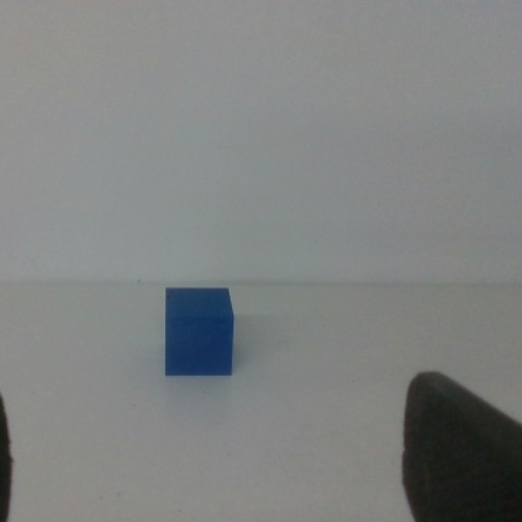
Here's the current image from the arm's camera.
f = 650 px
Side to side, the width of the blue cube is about 49 mm.
